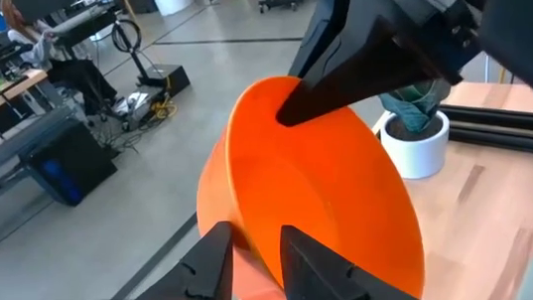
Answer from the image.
Relative to the gripper, the green plant near (412, 102) is on the right.
The orange bowl near (306, 177) is positioned to the gripper's right.
